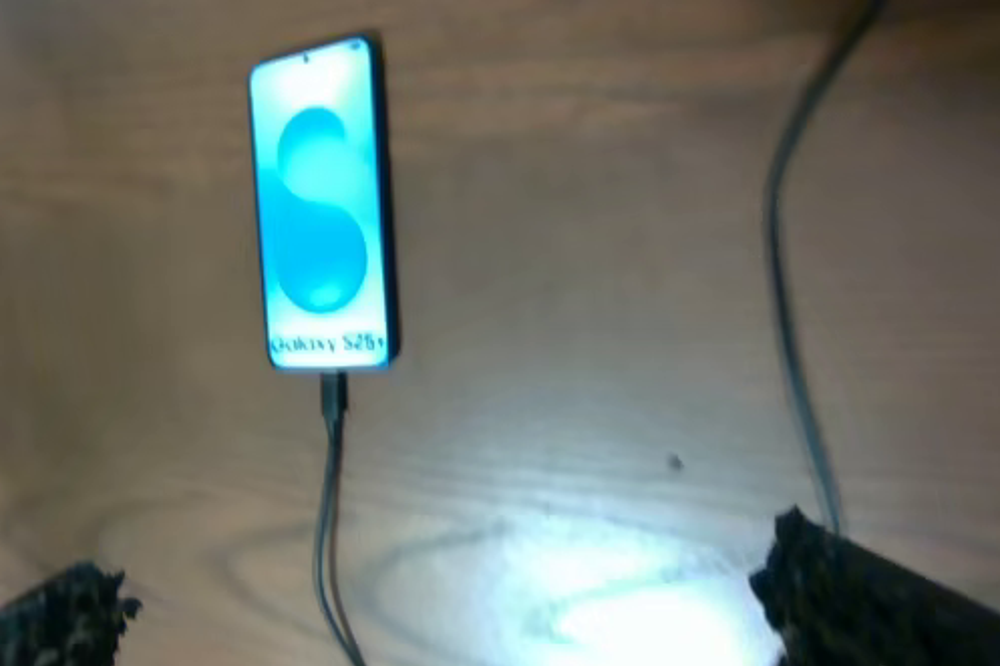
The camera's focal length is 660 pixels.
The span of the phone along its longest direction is 15.8 centimetres.
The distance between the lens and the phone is 32.4 centimetres.
